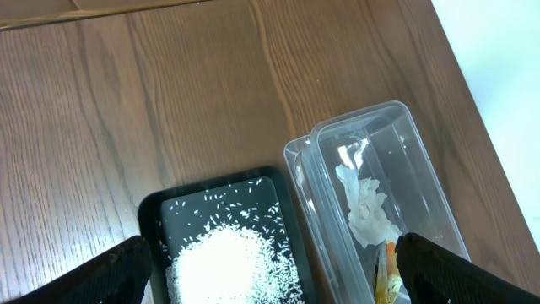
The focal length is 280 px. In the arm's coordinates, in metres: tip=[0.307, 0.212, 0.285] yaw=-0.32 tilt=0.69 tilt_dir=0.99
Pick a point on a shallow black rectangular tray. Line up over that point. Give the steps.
Shallow black rectangular tray: pixel (150, 218)
Going straight down, the gripper lands at: (226, 219)
Gap right in the picture ≈ -0.100 m
Gap up in the picture ≈ 0.000 m
Picture right, in the arm's axes = (cos(yaw), sin(yaw)) = (cos(-0.32), sin(-0.32)) = (0.949, -0.315)
Picture up, in the arm's axes = (-sin(yaw), cos(yaw)) = (0.315, 0.949)
Move = gap right × picture right + gap up × picture up = -0.100 × (0.949, -0.315) + 0.000 × (0.315, 0.949) = (-0.095, 0.032) m
Target = tip + move = (0.307, 0.212) + (-0.095, 0.032) = (0.212, 0.244) m
Length of the move = √((-0.095)² + 0.032²) = 0.100 m
Lined up already (within 0.02 m)? 0.100 ≥ 0.02, so no
